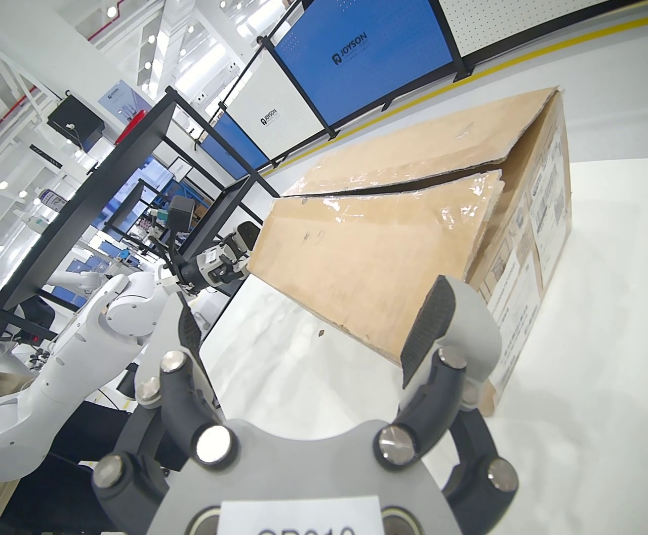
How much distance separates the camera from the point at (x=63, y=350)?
371 millimetres

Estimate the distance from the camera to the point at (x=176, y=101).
730 millimetres

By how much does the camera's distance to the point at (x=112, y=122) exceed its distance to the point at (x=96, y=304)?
2525 millimetres

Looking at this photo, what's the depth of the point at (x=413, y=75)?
1924 millimetres

